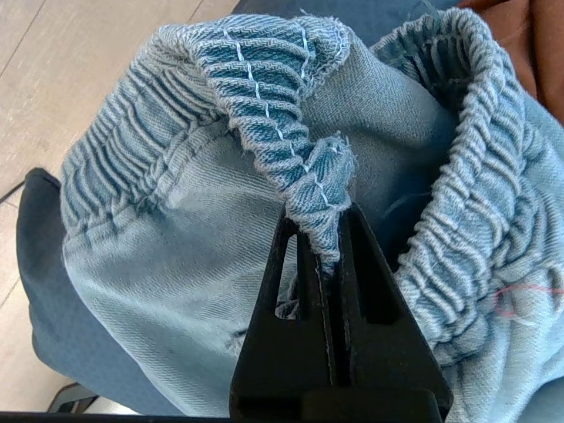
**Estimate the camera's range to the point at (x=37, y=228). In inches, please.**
11.2 in

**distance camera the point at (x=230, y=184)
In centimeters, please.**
14.2 cm

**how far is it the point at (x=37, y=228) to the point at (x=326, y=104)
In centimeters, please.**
25.1 cm

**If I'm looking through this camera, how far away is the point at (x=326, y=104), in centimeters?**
13.9 cm

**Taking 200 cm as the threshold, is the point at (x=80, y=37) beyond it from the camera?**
nope

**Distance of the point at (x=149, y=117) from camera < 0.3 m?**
yep

